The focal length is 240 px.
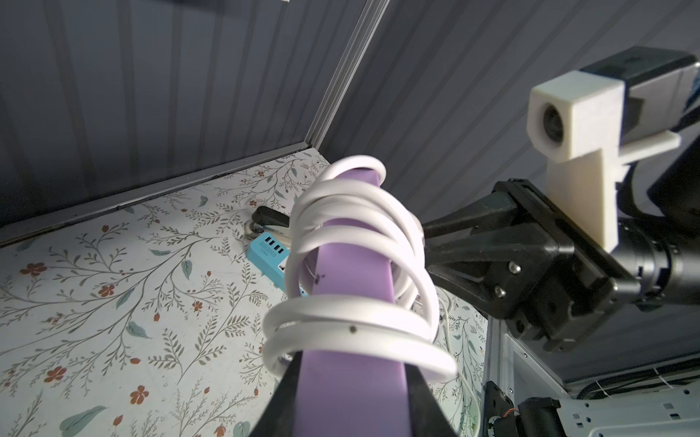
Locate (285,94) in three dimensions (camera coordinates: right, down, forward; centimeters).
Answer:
(-14.8, -26.7, 56.5)

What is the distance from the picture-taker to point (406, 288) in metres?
0.110

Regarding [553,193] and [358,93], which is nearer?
[553,193]

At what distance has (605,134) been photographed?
104mm

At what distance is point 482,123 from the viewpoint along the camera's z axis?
21.90 inches

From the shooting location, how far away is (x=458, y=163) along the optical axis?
0.611m

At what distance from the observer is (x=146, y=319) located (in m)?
0.321

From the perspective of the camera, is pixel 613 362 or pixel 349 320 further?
pixel 613 362

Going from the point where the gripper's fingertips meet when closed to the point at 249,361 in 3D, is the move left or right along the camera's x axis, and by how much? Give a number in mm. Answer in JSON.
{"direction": "left", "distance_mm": 144}

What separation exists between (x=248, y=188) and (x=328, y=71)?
351 mm

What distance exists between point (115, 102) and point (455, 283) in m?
0.449

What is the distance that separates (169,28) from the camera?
0.312m

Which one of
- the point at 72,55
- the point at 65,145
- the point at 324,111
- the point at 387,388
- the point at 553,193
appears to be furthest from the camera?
the point at 324,111

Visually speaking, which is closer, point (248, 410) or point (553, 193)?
point (553, 193)

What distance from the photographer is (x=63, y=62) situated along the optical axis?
26.1cm

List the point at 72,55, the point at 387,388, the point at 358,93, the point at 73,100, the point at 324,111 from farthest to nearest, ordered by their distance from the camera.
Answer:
the point at 324,111
the point at 358,93
the point at 73,100
the point at 72,55
the point at 387,388

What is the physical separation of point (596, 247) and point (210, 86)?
50.8 centimetres

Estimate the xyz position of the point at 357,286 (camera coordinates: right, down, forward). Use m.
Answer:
(0.003, 0.023, 0.089)

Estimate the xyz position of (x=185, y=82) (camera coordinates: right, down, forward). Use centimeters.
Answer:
(-24.9, -19.4, 37.2)

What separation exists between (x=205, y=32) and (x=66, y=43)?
15.0 cm

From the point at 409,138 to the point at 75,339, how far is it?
68.3cm

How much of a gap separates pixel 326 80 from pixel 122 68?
0.446 m

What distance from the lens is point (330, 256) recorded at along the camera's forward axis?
3.84 inches

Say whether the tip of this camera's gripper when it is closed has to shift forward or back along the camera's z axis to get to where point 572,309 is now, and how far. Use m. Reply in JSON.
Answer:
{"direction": "forward", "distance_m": 0.034}

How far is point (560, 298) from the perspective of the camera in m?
0.135

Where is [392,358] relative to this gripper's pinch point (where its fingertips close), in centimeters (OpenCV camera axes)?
(1.2, -1.4, -2.8)

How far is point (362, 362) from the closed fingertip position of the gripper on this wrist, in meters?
0.032
